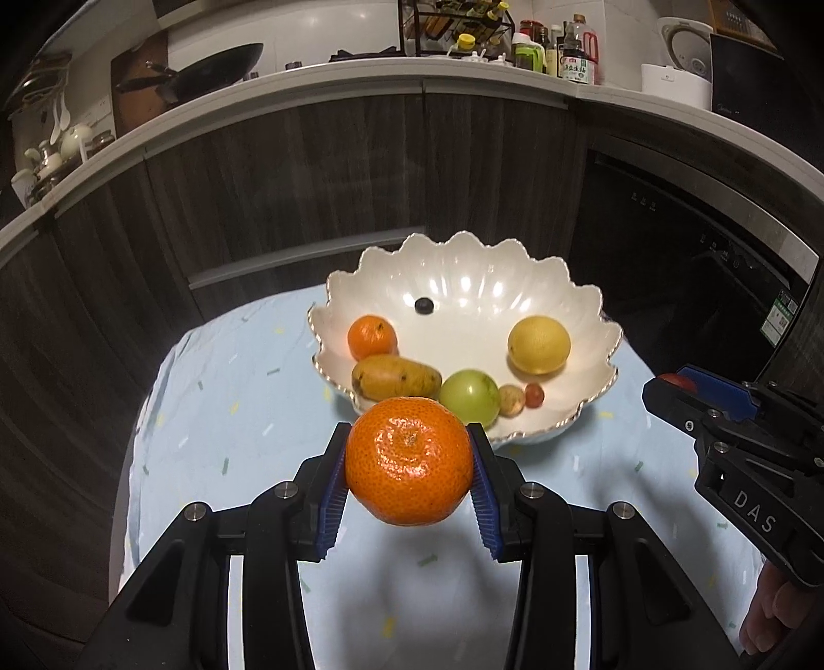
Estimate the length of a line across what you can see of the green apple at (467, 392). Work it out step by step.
True size ≈ 4.8 cm
Opposite edges: (449, 376), (496, 417)
Size in the image = √((496 - 449)² + (417 - 376)²) = 62 px
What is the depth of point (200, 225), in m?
0.530
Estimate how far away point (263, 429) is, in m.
0.259
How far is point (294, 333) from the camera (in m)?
0.353
